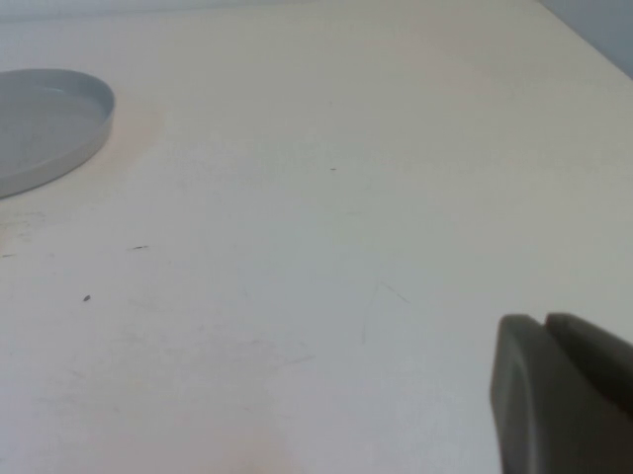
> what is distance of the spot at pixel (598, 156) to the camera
Roughly 44.6 centimeters from the viewpoint.
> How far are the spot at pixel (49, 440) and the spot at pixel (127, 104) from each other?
I get 33.4 centimeters.
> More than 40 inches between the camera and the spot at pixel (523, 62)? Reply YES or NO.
NO.
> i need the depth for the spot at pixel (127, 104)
I'd estimate 52.6 centimeters.
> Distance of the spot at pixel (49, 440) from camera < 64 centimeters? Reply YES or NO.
YES.
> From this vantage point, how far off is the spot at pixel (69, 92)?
53.8 centimeters from the camera.
